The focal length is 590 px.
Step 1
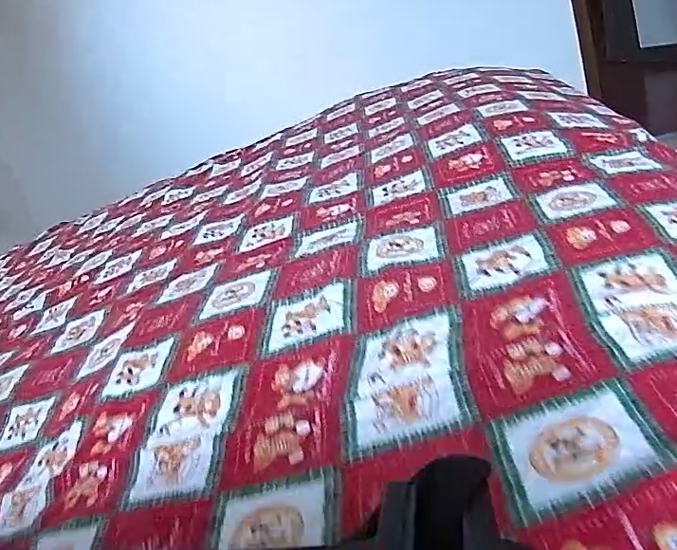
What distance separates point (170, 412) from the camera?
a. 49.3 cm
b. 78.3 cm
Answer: a.
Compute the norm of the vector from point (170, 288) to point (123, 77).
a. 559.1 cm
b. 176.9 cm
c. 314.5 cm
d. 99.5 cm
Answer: b.
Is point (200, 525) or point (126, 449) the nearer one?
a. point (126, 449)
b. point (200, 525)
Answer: b.
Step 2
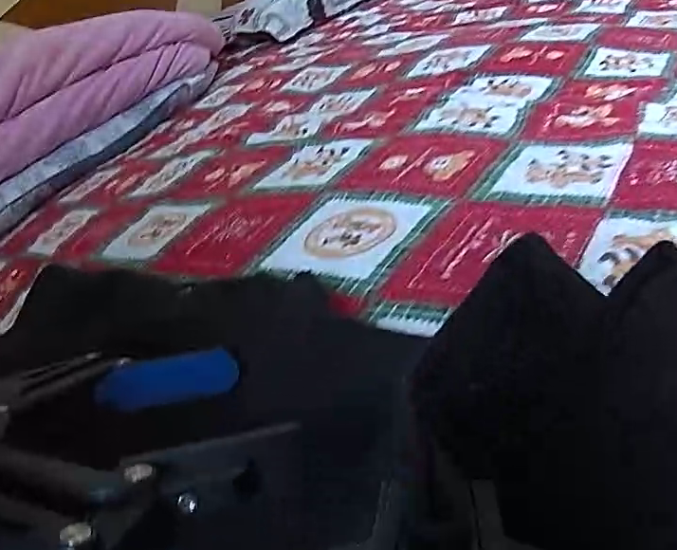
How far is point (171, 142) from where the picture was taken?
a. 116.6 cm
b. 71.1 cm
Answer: b.
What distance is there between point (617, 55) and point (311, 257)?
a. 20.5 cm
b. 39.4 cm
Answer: b.
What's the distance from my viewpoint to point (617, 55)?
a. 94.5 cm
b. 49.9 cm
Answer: b.
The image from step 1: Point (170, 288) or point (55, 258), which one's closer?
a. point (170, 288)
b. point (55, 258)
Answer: a.
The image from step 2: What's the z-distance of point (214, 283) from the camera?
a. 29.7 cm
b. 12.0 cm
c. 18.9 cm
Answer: a.
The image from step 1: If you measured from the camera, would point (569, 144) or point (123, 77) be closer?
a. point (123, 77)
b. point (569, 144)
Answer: b.
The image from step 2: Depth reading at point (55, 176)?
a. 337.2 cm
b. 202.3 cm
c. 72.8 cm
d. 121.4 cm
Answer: c.
